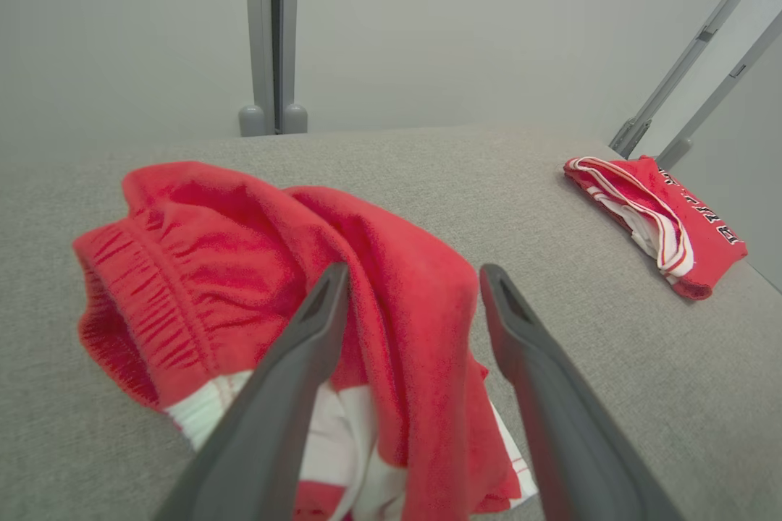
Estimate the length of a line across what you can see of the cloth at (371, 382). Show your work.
Physical size ≈ 22.1 cm
Endpoints: (128, 209), (529, 495)
Size in pixels = √((529 - 128)² + (495 - 209)²) = 493 px
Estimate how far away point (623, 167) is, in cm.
40.8
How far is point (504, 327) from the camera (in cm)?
8.1
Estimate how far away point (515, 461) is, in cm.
18.5
